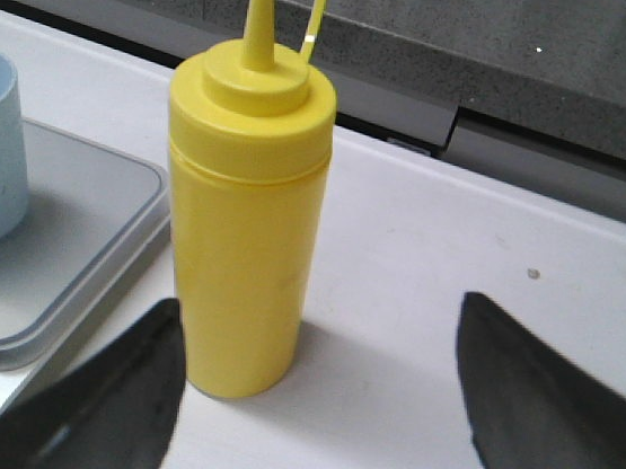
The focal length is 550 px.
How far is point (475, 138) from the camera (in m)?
0.45
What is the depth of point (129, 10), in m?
0.48
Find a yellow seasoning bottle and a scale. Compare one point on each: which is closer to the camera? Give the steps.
Yellow seasoning bottle: at (252, 108), depth ≈ 18.1 cm
Scale: at (36, 282), depth ≈ 27.2 cm
Comparison: 18.1 < 27.2
Closer: yellow seasoning bottle
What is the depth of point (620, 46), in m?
0.46
